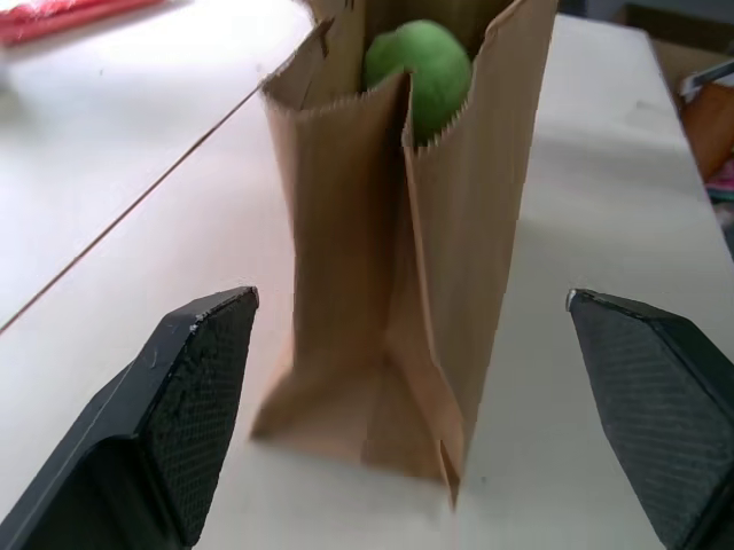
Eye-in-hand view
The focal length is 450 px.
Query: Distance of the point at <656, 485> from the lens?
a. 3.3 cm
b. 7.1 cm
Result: b. 7.1 cm
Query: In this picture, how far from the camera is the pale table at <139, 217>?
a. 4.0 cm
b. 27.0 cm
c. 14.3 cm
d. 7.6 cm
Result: b. 27.0 cm
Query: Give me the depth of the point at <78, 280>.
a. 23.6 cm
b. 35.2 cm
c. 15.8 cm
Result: a. 23.6 cm
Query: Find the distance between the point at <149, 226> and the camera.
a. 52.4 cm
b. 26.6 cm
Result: b. 26.6 cm
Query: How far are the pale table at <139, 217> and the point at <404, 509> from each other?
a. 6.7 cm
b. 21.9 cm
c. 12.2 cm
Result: b. 21.9 cm
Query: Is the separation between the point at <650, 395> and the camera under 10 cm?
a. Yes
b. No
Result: a. Yes
